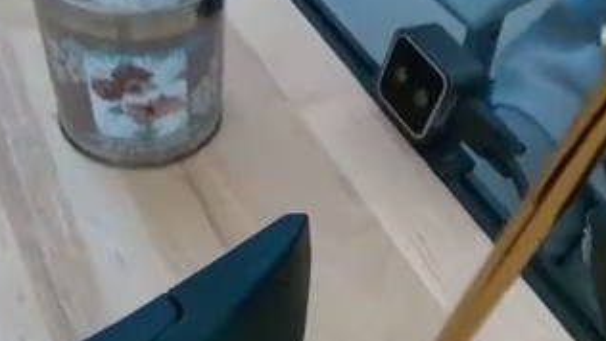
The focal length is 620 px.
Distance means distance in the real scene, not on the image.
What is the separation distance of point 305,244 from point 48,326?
17.7 centimetres

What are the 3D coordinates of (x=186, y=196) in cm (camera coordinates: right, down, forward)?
(-5.1, 1.1, 28.9)

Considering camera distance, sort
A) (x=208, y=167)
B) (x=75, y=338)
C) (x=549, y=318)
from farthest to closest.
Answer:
1. (x=208, y=167)
2. (x=549, y=318)
3. (x=75, y=338)

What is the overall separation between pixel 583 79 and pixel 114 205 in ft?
1.211

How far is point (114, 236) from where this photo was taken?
0.272 meters

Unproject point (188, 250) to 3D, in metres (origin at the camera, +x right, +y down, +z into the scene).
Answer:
(-0.047, 0.033, 0.272)

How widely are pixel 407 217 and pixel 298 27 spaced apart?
5.74 inches

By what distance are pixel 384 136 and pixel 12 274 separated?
0.178 meters

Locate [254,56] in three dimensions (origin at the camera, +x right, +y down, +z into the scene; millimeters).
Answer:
(-27, -65, 355)

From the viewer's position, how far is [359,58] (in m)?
0.366

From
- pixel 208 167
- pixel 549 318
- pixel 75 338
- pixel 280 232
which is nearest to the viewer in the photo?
pixel 280 232

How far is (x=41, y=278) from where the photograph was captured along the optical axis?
0.842ft

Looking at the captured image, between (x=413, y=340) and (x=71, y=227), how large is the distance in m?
0.148

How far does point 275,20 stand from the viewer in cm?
37.9

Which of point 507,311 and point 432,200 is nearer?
point 507,311

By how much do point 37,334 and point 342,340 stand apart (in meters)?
0.112

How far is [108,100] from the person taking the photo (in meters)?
0.264

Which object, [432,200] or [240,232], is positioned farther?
[432,200]

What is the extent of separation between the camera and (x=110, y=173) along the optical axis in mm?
292

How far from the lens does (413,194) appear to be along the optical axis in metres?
0.304

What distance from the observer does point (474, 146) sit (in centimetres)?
29.9

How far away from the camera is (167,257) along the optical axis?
0.880 feet

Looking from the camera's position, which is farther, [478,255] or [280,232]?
[478,255]
